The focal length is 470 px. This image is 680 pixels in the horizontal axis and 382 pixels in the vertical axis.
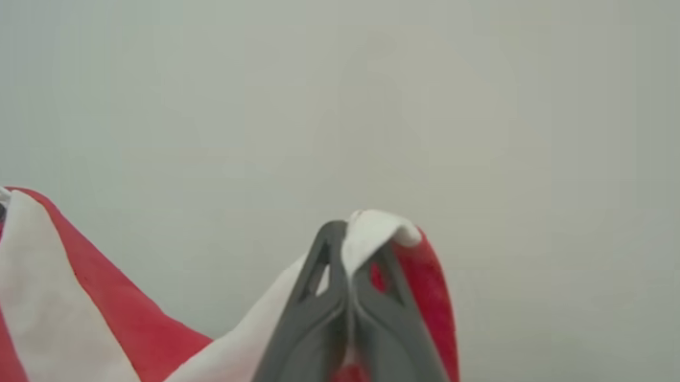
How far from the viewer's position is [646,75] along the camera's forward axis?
0.407 meters

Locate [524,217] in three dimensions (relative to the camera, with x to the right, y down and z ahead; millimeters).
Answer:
(191, 28, 477)

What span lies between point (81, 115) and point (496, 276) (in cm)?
61.3

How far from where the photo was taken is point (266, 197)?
1.977 ft

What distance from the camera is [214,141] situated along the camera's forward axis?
2.024 feet

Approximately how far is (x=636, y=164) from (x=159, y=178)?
580mm

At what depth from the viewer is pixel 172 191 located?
663 millimetres

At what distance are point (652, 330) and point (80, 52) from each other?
2.580 ft

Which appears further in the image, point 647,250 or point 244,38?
point 244,38

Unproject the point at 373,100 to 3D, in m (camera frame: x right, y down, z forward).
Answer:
(0.036, -0.099, 0.518)

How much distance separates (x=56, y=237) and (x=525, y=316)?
1.472ft

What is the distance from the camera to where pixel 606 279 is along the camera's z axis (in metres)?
0.456

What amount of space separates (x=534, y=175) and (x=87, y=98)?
60.6cm

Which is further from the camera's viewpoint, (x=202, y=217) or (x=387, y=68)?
(x=202, y=217)

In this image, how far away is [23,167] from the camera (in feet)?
2.539

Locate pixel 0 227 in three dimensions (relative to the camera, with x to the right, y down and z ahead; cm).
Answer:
(-15.9, 1.7, 22.5)

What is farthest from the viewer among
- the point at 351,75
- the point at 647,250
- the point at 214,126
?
the point at 214,126

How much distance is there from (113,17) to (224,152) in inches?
9.12

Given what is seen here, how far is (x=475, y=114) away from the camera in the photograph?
477 mm

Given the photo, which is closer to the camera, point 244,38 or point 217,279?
point 244,38

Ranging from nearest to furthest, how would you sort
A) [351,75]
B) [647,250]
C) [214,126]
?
[647,250], [351,75], [214,126]

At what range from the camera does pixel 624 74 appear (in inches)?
16.33

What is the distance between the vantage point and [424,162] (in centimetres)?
50.9
